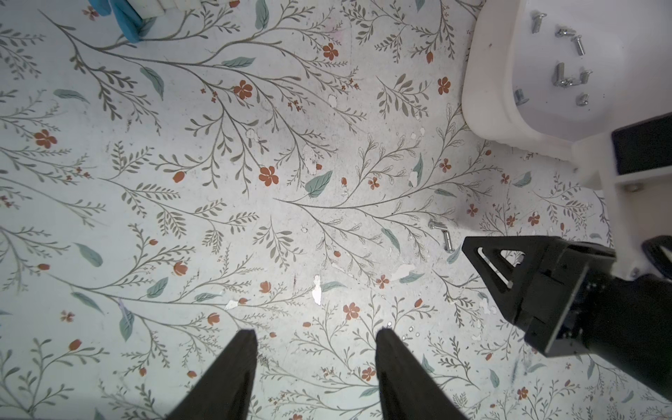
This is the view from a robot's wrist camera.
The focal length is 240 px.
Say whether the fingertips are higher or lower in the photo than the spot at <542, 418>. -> The fingertips are higher in the photo.
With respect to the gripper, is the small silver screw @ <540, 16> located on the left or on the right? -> Pretty sure it's right.
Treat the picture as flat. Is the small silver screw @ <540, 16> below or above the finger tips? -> In the picture, the small silver screw @ <540, 16> is above the finger tips.
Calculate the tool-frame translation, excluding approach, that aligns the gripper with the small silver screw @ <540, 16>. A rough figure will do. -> It's 24 centimetres to the right and 15 centimetres up in the gripper's frame.
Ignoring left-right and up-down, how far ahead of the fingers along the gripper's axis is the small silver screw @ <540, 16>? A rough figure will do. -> Roughly 25 centimetres.
